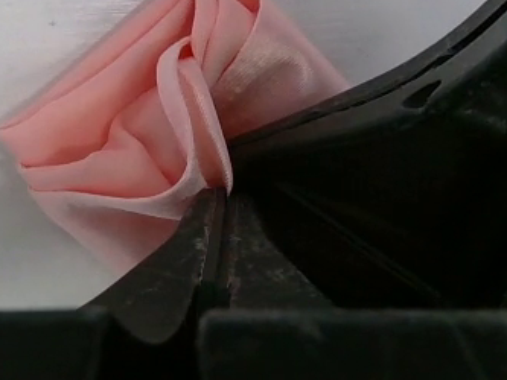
Is the cloth near <116, 148>'s width bigger than 100 mm? True or false?
False
Length of the cloth near <116, 148> in mm?
Roughly 83 mm
